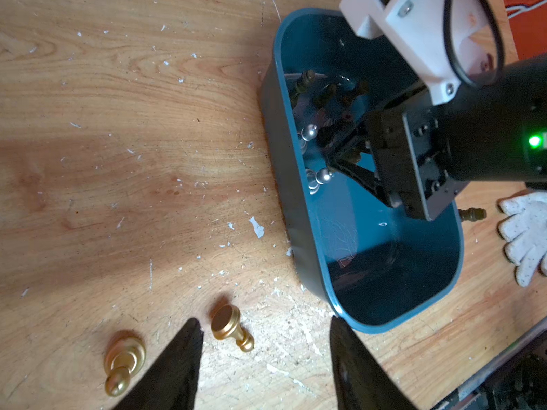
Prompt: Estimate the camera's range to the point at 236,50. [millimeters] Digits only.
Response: 226

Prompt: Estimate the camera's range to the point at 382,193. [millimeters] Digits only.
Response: 176

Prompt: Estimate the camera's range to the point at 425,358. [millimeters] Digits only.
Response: 284

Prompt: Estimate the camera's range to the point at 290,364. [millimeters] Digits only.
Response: 214

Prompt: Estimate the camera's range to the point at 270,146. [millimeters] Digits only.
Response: 221

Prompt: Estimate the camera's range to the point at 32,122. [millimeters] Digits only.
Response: 154

